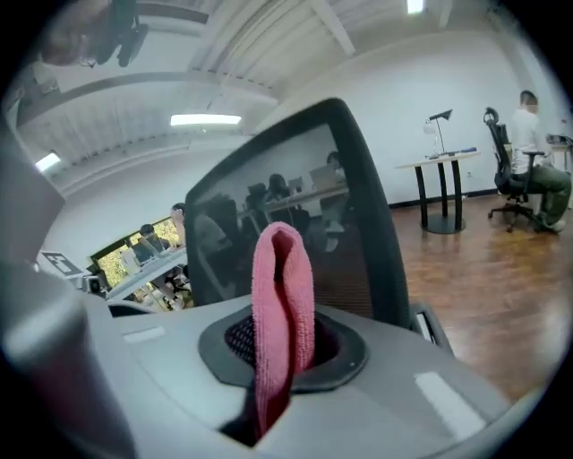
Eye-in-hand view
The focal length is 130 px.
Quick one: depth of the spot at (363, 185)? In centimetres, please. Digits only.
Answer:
15
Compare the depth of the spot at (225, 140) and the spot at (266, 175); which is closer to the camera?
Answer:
spot at (266, 175)
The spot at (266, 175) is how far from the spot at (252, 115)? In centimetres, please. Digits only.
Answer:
356
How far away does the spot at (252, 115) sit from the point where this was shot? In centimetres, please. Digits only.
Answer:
265
